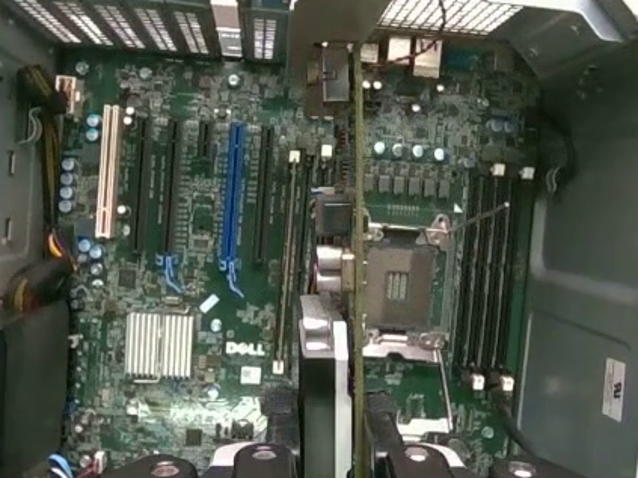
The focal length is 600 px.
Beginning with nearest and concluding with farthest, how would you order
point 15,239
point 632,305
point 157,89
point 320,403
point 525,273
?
point 320,403 → point 632,305 → point 15,239 → point 157,89 → point 525,273

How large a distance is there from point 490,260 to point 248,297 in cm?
17.0

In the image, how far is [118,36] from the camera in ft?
1.16

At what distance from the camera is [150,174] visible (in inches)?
15.45

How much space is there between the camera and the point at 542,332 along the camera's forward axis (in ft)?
1.31

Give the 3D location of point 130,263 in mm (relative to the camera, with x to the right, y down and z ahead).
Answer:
(-127, 16, 395)

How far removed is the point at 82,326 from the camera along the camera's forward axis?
395 mm

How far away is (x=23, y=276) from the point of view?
0.32 m

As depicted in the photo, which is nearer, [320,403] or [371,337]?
[320,403]

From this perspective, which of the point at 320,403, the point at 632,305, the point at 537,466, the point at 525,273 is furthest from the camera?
the point at 525,273

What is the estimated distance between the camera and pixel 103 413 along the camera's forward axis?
1.306 ft

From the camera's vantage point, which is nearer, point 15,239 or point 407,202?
point 15,239

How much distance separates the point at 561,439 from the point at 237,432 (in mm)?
206

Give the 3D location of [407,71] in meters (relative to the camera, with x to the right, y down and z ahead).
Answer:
(0.058, -0.110, 0.389)

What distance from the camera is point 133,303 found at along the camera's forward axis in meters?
0.40

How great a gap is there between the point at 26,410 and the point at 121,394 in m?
0.09

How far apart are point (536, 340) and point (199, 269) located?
0.761 ft

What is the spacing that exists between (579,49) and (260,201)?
206 millimetres

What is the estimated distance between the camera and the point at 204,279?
0.40 metres

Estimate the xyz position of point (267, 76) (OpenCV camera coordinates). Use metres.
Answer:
(-0.035, -0.110, 0.398)

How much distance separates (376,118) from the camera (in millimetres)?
406

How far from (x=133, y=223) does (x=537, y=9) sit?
10.75 inches

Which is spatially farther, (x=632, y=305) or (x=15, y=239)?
(x=15, y=239)
